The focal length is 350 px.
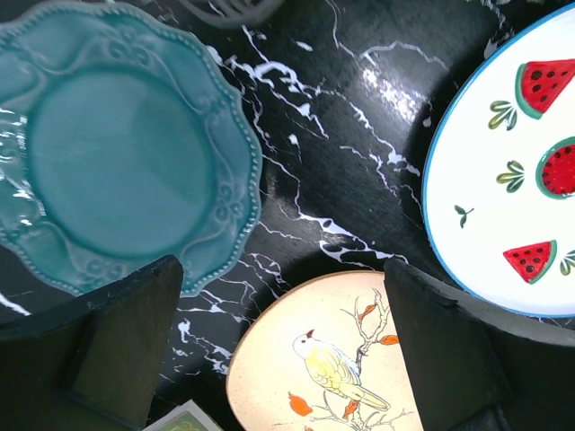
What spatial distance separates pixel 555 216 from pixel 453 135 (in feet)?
0.315

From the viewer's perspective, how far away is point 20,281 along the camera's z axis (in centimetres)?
29.0

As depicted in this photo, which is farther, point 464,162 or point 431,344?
point 464,162

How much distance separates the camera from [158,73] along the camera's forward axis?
0.221 meters

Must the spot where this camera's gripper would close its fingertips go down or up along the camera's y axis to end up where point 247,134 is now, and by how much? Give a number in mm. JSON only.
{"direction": "up", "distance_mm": 72}

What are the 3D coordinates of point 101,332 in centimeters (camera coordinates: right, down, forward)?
(-4.6, 2.8, 8.5)

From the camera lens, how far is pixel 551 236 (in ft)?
0.794

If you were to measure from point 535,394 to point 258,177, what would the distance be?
18.8 centimetres

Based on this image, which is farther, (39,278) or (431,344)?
(39,278)

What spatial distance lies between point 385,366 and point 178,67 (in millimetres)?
269

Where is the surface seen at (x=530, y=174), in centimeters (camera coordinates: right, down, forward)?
(16.2, -3.0, 23.2)

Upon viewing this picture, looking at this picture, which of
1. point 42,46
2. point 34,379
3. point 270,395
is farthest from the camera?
point 270,395

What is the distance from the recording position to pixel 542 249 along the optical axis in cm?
24.5

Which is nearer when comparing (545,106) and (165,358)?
(545,106)

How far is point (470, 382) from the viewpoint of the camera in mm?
80

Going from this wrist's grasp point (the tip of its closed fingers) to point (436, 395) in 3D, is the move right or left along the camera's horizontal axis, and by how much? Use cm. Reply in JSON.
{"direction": "right", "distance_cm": 4.4}

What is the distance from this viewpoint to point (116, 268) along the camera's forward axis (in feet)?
0.867

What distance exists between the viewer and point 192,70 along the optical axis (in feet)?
0.696

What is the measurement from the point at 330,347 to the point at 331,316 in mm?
30

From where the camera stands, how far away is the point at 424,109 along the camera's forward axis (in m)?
0.232

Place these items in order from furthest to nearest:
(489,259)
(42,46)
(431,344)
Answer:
(489,259)
(42,46)
(431,344)

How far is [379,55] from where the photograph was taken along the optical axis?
0.732 ft

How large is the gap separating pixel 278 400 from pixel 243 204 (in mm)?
169

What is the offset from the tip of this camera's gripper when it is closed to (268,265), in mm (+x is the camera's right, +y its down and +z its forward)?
(-14, 17, 124)

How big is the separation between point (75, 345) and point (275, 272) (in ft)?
0.668

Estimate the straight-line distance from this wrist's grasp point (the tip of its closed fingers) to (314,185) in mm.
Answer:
113

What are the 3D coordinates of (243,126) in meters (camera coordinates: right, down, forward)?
(-0.028, -0.058, 0.218)
